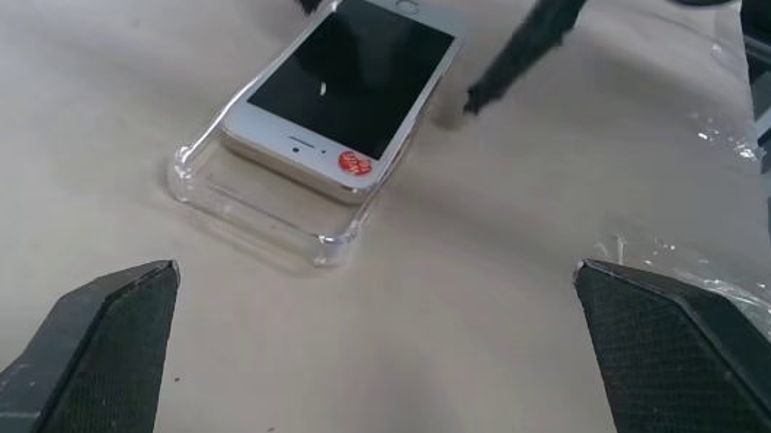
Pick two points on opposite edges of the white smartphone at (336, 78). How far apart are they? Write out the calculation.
Physical span ≈ 5.7 cm
Endpoints: (286, 49), (415, 123)
Span in the image = sqrt((415 - 286)^2 + (123 - 49)^2) = 149 px
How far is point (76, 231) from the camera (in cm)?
15.7
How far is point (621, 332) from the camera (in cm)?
8.7
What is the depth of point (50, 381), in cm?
6.1
